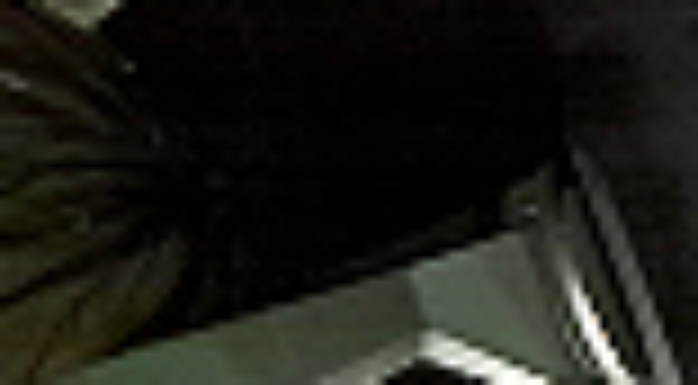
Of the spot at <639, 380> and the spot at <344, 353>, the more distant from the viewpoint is the spot at <639, 380>.
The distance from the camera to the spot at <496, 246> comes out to 311 millimeters.
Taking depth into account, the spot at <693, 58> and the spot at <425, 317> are 211 millimeters apart.
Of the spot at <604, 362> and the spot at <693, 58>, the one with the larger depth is the spot at <693, 58>.
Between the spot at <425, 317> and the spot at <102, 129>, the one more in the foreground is the spot at <425, 317>.
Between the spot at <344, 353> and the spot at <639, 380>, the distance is 184 millimeters.
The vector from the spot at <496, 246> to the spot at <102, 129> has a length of 163 millimeters.
